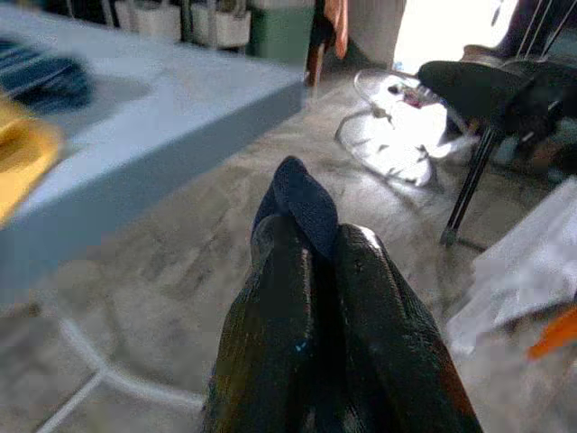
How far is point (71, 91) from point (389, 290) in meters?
0.287

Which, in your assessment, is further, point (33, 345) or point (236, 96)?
point (33, 345)

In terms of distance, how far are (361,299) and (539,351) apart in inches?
42.92

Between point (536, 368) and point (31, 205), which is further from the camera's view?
point (536, 368)

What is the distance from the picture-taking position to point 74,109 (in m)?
0.254

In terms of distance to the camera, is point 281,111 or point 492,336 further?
point 492,336

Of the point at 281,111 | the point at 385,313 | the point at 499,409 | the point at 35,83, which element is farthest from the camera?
the point at 499,409

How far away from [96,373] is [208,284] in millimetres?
356

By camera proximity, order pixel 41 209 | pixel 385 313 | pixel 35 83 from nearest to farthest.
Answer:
pixel 385 313, pixel 41 209, pixel 35 83

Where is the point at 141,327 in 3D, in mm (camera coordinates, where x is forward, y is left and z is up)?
(899, 377, -275)

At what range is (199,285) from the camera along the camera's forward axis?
1021 millimetres

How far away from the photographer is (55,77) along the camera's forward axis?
0.255 m

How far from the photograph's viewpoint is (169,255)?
3.590 ft

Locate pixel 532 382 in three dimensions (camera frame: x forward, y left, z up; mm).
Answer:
(848, -571, -393)

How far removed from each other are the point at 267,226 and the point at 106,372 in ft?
2.639

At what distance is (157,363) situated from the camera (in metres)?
0.833

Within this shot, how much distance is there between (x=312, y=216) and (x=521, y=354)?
1.061m

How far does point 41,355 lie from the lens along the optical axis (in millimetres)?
830

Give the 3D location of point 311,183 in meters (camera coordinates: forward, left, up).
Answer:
(0.088, -0.005, 0.008)

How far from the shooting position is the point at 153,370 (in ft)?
2.690

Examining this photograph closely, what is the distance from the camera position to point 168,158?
0.785 ft

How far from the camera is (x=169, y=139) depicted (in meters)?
0.241

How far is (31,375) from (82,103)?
2.679ft
